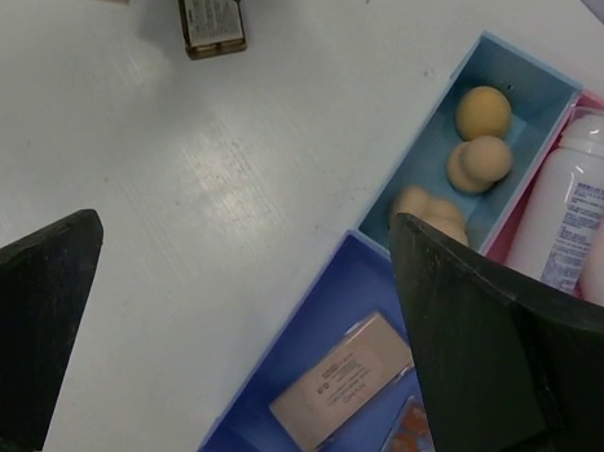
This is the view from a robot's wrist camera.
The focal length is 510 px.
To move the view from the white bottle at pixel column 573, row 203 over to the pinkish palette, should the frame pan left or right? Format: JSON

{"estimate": "left"}

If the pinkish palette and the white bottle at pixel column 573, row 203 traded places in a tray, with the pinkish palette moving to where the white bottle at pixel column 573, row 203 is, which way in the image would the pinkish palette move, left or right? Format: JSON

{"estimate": "right"}

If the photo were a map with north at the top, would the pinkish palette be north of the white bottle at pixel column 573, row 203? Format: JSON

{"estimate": "no"}

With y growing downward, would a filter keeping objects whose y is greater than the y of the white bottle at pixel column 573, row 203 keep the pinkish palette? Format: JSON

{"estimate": "yes"}

